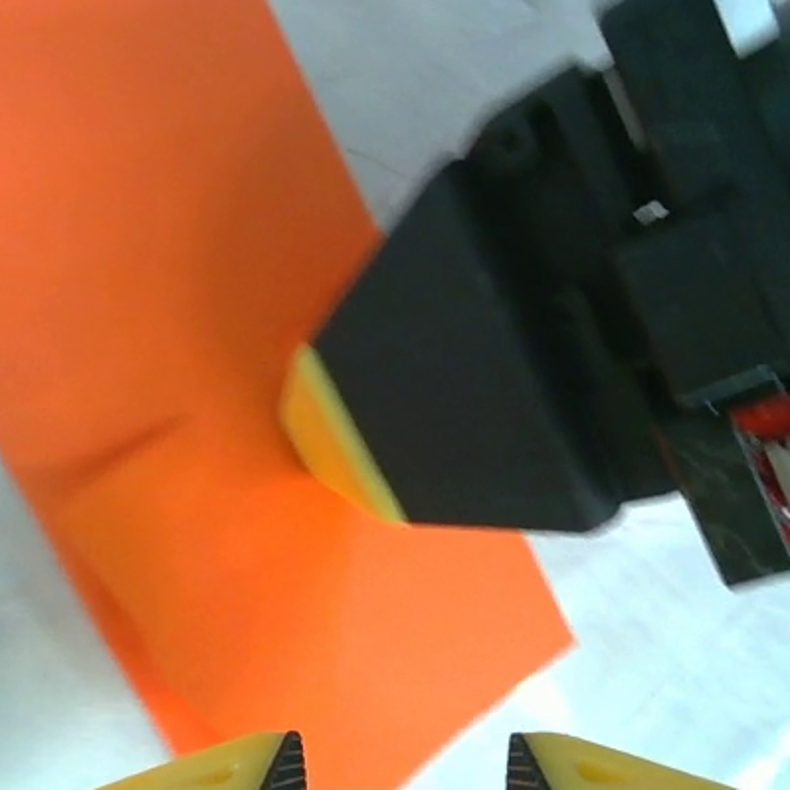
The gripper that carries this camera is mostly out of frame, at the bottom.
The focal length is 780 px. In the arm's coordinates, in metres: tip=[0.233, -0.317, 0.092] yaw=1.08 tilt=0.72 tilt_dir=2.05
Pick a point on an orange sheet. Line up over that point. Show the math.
Orange sheet: pixel (103, 197)
Where the gripper would land: (242, 689)
Offset right in the picture ≈ -0.031 m
Offset up in the picture ≈ 0.098 m
Picture right, in the arm's axes = (cos(yaw), sin(yaw)) = (cos(1.08), sin(1.08)) = (0.471, 0.882)
Picture up, in the arm's axes = (-sin(yaw), cos(yaw)) = (-0.882, 0.471)
Move = offset right * picture right + offset up * picture up = -0.031 * (0.471, 0.882) + 0.098 * (-0.882, 0.471) = (-0.101, 0.019) m
Target = tip + move = (0.233, -0.317) + (-0.101, 0.019) = (0.132, -0.298) m
Distance to move = sqrt((-0.101)^2 + 0.019^2) = 0.103 m
Lined up before moving (within 0.02 m)? 0.103 >= 0.02, so no
